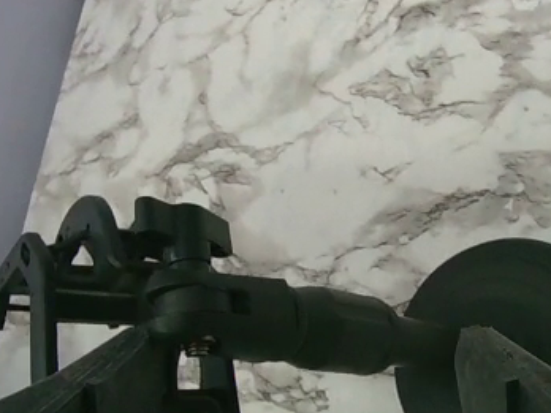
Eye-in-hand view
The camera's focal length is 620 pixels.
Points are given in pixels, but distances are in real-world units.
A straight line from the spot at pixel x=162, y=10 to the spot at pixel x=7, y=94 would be 22.0 centimetres long.
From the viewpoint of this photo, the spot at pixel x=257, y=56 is 46.2 centimetres away.
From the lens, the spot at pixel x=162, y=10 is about 57.6 centimetres away.
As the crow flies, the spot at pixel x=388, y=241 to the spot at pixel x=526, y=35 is 12.6 centimetres.
